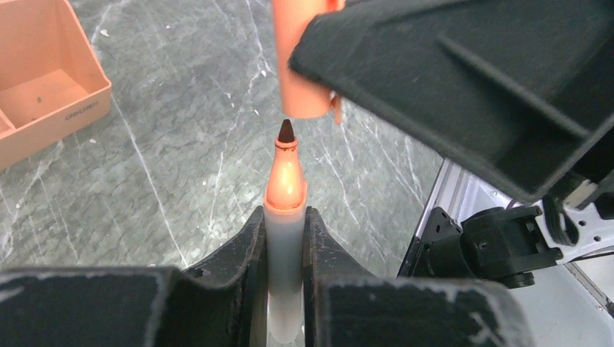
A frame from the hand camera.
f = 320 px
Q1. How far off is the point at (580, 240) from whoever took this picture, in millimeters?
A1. Approximately 317 mm.

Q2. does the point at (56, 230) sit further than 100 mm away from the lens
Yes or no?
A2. Yes

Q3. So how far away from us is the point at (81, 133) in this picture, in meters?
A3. 0.294 m or so.

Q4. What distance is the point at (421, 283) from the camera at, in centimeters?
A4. That's 3.4 cm.

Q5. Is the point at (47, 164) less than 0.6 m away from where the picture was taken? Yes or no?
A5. Yes

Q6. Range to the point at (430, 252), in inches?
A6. Somewhere near 17.3 in.

